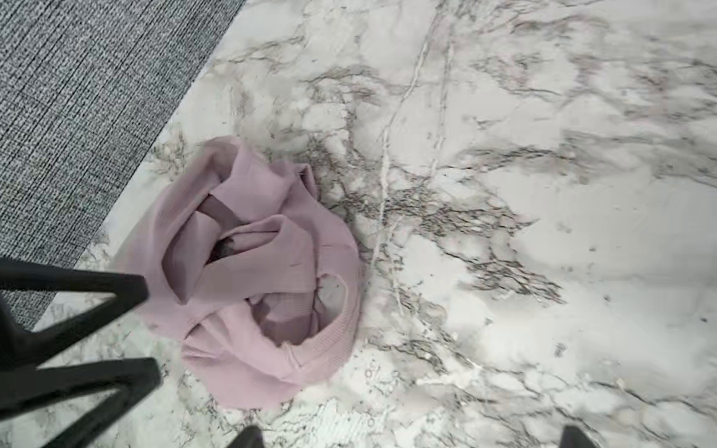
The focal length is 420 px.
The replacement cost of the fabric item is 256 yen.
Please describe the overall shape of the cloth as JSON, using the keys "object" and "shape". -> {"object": "cloth", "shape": "crumpled, roughly rounded heap"}
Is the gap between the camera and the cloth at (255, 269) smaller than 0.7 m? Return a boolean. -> true
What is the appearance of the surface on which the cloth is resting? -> White marble pattern with grey-brown veins
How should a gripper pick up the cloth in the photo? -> It should pinch a raised fold of the fabric and lift gently.
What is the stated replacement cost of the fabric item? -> The stated replacement cost is 256 yen.
